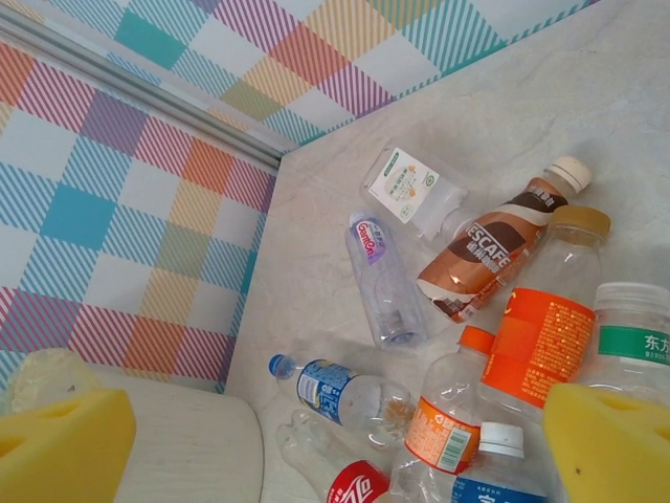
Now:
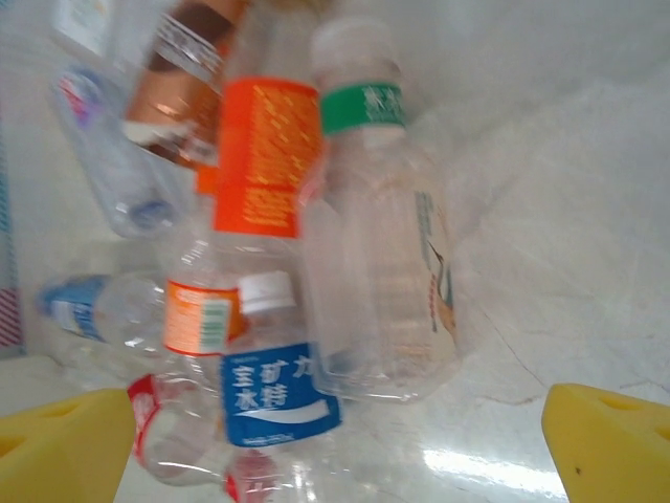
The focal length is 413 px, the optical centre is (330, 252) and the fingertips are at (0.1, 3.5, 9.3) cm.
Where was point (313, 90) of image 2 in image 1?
[592, 314]
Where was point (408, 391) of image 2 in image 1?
out of view
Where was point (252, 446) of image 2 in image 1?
out of view
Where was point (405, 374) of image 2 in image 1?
out of view
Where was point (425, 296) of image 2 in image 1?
out of view
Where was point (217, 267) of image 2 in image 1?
[469, 406]
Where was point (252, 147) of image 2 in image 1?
[539, 341]
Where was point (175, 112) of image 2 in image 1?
[464, 286]
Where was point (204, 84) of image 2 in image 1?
[492, 273]
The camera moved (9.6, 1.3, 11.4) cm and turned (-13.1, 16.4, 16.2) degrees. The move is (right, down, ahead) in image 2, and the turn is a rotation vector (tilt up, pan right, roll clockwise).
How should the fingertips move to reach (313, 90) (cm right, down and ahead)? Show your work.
Match in image 1: (592, 314)
Lens distortion: small
With the camera's turn undone = (592, 314) rotated by (13.1, -16.4, -16.2) degrees = (444, 166)
Disparity in x = 444 − 313 = 131 px
Pixels from centre = 444 − 330 = 114 px
Depth = (focal length × move right − pixels from centre × move ahead) / disparity = (413 × 9.6 − 114 × 11.4) / 131 = (3964.8 − 1299.6) / 131 = 2665.2 / 131 = 20.3 cm
Right of the camera = (x − centre x) × depth / focal length = (313 − 330) × 20.3 / 413 = -0.8 cm
Down from the camera = (y − centre y) × depth / focal length = (90 − 252) × 20.3 / 413 = -8.0 cm
From the fingertips = (right, down, depth) − fingertips = (-0.8, -8.0, 20.3) − (0.1, 3.5, 9.3) = (-0.9, -11.5, 11.0) cm
Would closing now pinch that exact spot? no
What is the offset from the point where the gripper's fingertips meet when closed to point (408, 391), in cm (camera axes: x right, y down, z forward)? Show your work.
Match in image 1: out of view, so can't triangulate
Estimated depth ≈ 17.3 cm
Right of the camera = (x − centre x) × depth / focal length = (408 − 330) × 17.3 / 413 = 3.3 cm
Down from the camera = (y − centre y) × depth / focal length = (391 − 252) × 17.3 / 413 = 5.8 cm
From the fingertips = (right, down, depth) − fingertips = (3.3, 5.8, 17.3) − (0.1, 3.5, 9.3) = (3.2, 2.3, 8.0) cm
Would closing now pinch that exact spot? no
